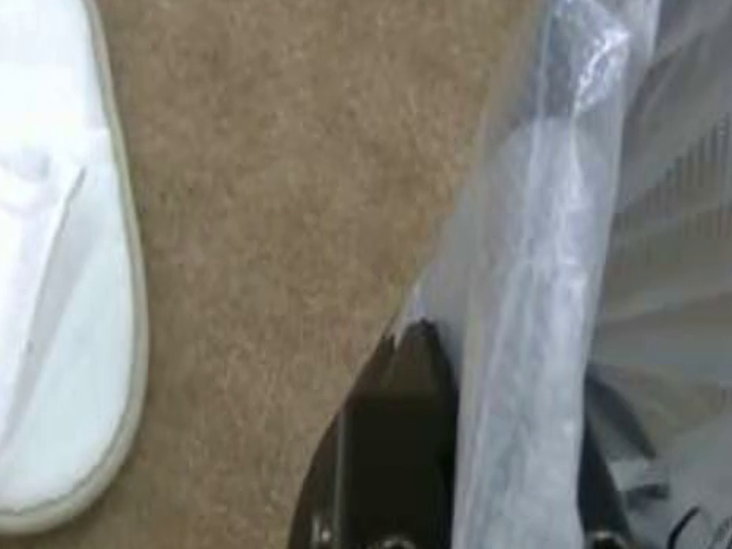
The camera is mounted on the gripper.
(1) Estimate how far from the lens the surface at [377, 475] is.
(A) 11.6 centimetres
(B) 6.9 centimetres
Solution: A
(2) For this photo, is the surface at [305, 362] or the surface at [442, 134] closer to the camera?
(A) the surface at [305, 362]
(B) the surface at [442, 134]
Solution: A
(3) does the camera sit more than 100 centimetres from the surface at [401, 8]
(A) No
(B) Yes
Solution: A
